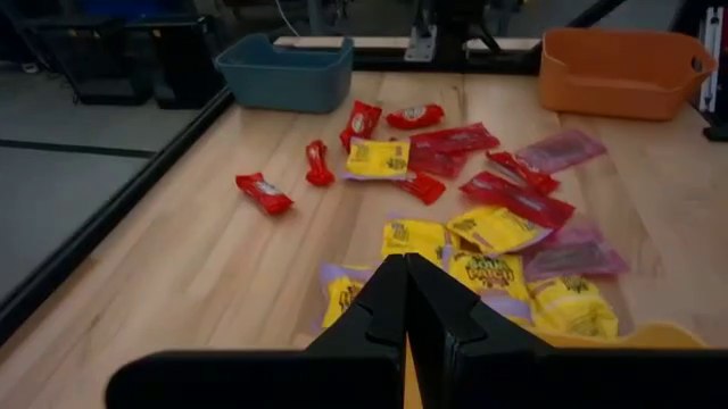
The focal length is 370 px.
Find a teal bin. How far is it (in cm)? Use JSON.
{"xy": [281, 78], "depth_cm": 53.9}
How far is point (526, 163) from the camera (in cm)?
44.8
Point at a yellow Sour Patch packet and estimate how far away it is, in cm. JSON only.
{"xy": [413, 236], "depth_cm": 37.2}
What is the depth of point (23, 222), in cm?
167.2
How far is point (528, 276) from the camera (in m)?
0.33
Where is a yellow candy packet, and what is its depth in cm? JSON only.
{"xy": [489, 226], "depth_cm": 36.6}
